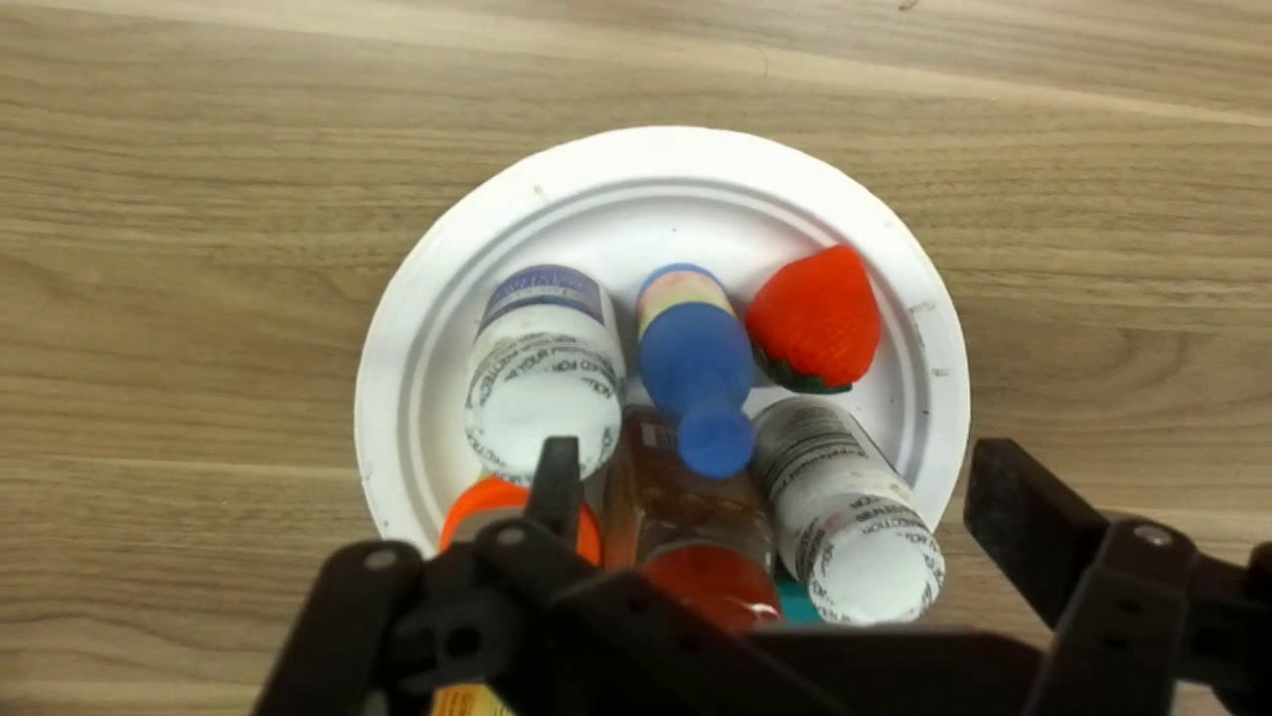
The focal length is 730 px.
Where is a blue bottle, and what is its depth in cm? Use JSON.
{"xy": [696, 346], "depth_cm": 20.2}
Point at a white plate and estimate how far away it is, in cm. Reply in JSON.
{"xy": [642, 197], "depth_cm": 24.5}
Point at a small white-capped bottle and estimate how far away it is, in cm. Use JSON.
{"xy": [859, 550], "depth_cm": 20.3}
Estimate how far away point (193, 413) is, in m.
0.267
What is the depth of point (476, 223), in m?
0.232
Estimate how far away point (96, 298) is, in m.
0.251
